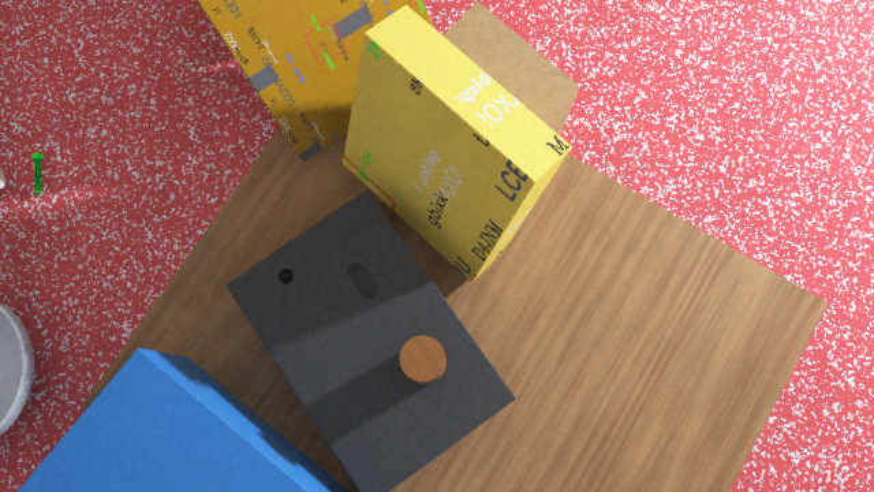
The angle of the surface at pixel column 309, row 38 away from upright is 29°.
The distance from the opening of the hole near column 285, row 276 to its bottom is 9 mm.
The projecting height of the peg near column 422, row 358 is 33 mm.
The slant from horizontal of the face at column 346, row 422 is 0°.
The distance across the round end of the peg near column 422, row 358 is 22 mm.
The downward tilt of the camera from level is 78°.
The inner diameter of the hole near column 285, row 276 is 8 mm.
